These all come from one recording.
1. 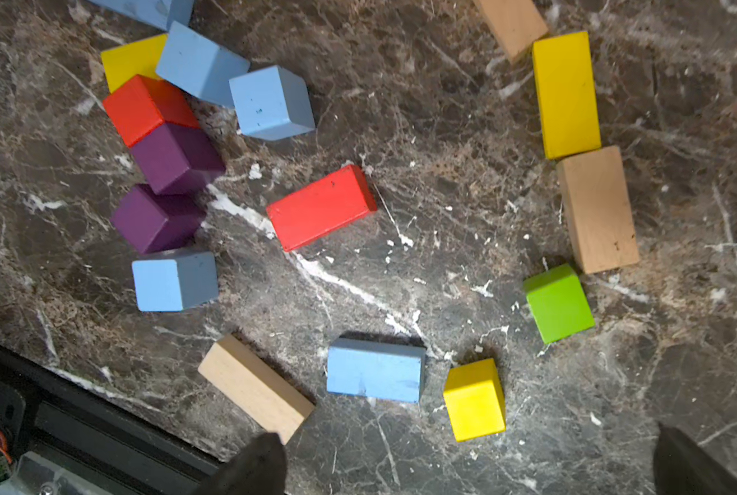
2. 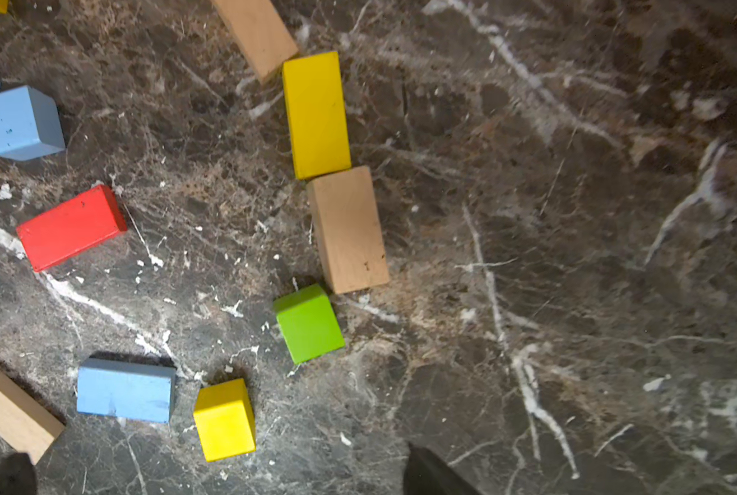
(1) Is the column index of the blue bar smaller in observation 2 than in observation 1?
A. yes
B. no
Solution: A. yes
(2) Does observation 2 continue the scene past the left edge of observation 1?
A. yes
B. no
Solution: B. no
